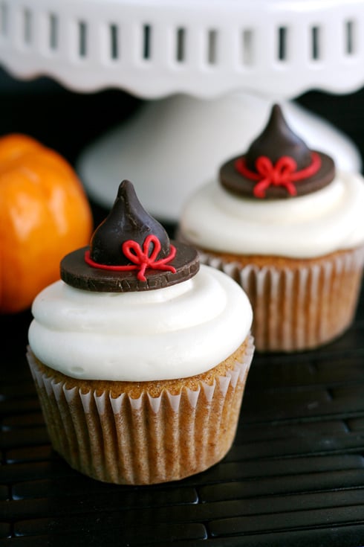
[request] what is distance of the dark chocolate disc at <128, 278> to the camera
Measure in cm. Round it.
[reply] 36 cm
[request] How far from the camera would you say the chocolate witch hat topper at <129, 253> is in cm? Round it.
[reply] 36 cm
[request] Tell me how far into the scene the white frosting swirl at <140, 330> sits, measured from the camera. Measure in cm. Round it.
[reply] 36 cm
[request] Determine whether the white paper cupcake liner at <143, 426> is positioned at a distance of less than 30 cm from the camera. Return a boolean.
[reply] False
[request] Depth of the point at <26, 154> from the viewer in cm? Round it.
[reply] 49 cm
[request] Depth of the cupcake at <140, 353> from the viewer in cm? Round it.
[reply] 35 cm
